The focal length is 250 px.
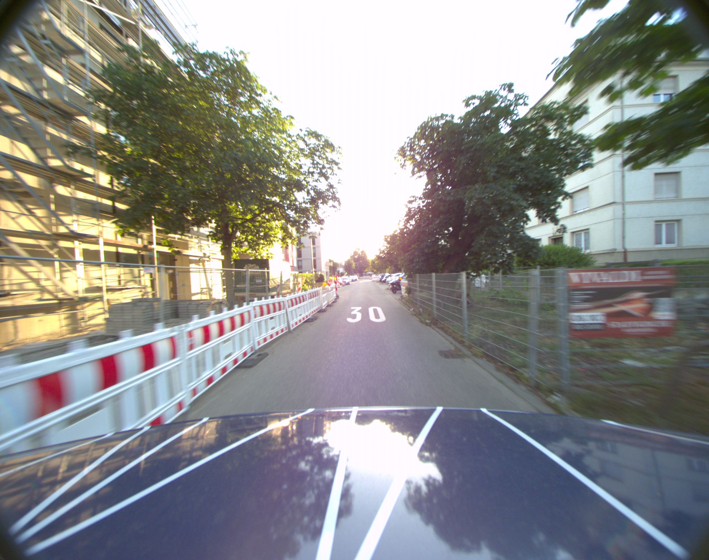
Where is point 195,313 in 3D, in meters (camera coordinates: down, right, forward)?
(1.01, -5.26, 8.19)

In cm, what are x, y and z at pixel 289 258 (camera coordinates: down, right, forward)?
(-386, -1057, 3982)

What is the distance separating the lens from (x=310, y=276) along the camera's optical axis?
129 ft

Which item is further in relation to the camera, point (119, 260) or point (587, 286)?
point (119, 260)

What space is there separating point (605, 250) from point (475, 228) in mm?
15624

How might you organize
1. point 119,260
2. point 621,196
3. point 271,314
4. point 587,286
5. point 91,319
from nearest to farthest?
point 587,286 < point 271,314 < point 91,319 < point 119,260 < point 621,196

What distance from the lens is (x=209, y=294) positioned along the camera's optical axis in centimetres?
1717

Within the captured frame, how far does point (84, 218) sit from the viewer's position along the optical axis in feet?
31.9

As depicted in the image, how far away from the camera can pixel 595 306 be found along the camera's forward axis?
2.95 m

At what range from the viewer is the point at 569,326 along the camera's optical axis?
2995 millimetres

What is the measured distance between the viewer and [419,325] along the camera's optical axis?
815 cm

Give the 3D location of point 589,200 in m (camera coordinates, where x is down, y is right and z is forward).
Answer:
(-5.83, 16.57, 17.65)

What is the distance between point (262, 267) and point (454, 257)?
9.42 metres

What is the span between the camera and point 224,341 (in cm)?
410

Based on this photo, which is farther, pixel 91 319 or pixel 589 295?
pixel 91 319

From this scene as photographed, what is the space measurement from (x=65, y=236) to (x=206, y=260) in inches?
381

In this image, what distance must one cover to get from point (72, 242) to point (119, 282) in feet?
6.81

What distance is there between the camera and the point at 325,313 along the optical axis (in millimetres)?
11466

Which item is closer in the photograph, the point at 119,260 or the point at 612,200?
the point at 119,260

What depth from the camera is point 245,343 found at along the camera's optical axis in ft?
16.0

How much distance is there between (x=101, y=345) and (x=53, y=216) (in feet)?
18.1

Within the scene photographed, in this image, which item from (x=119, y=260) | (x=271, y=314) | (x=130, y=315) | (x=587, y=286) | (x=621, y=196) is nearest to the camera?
(x=587, y=286)

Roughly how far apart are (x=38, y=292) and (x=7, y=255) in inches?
70.6
